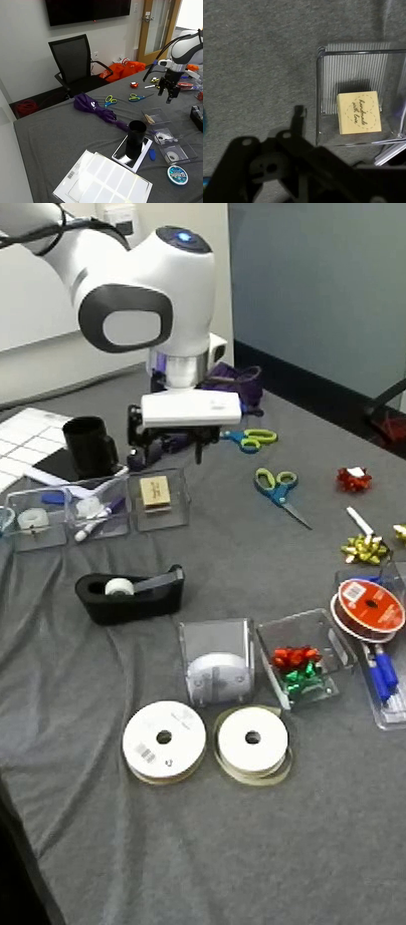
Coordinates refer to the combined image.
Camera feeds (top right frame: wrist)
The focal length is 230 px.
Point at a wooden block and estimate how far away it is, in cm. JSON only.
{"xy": [359, 112], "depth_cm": 29.6}
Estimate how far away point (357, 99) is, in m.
0.298
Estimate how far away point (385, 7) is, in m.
0.260
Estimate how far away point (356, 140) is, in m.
0.361
